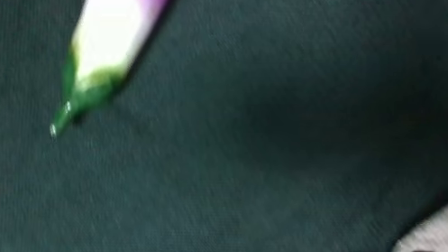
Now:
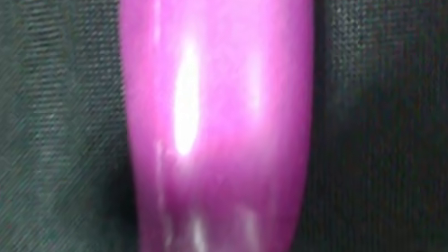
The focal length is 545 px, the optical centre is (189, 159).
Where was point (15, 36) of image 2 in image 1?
out of view
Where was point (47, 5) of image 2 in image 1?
out of view
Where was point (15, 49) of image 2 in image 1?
out of view
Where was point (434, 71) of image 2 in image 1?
out of view
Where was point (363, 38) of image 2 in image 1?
out of view
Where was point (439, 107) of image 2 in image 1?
out of view
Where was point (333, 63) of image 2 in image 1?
out of view
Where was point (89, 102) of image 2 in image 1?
out of view
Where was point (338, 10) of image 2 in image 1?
out of view
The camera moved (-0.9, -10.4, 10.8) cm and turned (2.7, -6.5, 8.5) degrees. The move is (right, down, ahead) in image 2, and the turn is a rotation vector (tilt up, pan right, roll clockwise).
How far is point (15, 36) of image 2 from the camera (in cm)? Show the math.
Match in image 1: out of view, so can't triangulate
Estimated depth ~ 16.8 cm
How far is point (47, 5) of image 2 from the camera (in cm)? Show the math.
Match in image 1: out of view, so can't triangulate
Estimated depth ~ 16.7 cm
